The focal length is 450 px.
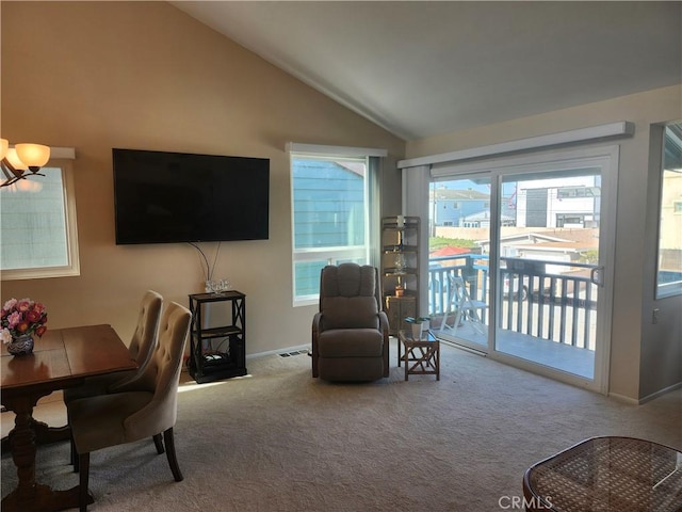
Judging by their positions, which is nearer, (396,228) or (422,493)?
(422,493)

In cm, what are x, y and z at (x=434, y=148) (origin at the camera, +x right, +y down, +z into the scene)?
(109, -126, 525)

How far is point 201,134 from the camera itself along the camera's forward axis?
4.38m

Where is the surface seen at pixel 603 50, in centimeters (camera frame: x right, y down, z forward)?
(182, -142, 310)

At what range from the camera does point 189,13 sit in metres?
4.21

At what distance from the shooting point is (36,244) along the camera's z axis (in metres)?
3.77

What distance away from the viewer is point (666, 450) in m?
2.17

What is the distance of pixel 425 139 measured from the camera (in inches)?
212

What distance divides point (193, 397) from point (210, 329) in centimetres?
78

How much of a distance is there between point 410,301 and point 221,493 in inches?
130

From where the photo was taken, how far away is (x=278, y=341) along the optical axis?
4.98 meters

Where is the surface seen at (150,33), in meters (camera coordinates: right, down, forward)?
(-1.73, -2.02, 4.07)

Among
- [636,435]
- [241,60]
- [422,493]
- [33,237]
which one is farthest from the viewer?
[241,60]

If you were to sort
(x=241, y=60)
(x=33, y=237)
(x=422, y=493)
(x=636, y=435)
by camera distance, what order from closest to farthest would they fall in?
(x=422, y=493), (x=636, y=435), (x=33, y=237), (x=241, y=60)

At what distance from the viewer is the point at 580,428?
10.3 ft

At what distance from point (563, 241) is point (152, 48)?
4125 mm

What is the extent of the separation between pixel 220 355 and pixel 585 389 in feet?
10.9

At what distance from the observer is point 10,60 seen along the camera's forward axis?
11.6 feet

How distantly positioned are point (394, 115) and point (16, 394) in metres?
4.27

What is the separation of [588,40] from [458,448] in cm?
286

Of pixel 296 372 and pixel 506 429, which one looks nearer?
pixel 506 429

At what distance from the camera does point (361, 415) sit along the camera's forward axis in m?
3.38
